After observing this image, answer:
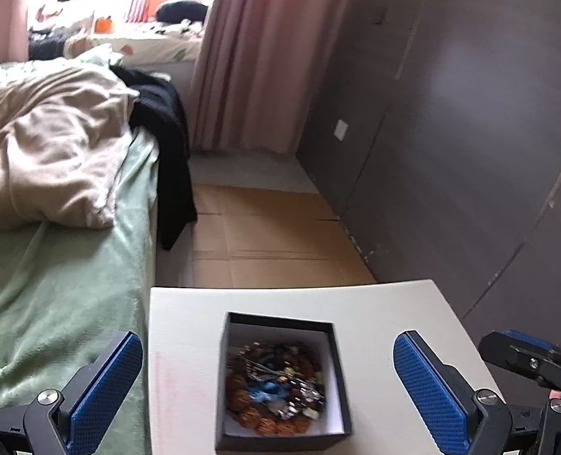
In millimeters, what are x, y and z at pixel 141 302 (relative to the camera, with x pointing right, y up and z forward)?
(-161, -86, 315)

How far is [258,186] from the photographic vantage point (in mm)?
1457

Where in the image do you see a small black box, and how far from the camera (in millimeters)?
(282, 440), 178 millimeters

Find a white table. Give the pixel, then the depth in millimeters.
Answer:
[386,311], 382 millimeters

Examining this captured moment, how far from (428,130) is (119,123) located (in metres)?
0.90

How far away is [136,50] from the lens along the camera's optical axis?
1236 mm

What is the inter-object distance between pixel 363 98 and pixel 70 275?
1.27 meters

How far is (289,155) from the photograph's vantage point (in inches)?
72.94

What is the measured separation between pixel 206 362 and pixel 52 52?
5.682 feet

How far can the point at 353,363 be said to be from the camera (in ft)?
1.00

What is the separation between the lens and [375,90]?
3.667 ft

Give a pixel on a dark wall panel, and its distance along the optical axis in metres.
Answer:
(483, 127), 0.662 metres

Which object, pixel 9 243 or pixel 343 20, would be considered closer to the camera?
pixel 9 243

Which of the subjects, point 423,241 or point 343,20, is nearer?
point 423,241

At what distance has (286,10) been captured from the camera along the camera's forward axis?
4.022ft

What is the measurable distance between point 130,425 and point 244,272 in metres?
0.79

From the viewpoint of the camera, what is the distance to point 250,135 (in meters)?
1.62

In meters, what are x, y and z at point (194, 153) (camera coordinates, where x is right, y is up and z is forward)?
(-0.474, 0.418, 1.589)

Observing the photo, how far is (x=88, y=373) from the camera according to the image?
0.231 feet

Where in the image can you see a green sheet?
(21, 321)

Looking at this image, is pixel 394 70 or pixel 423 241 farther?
pixel 394 70
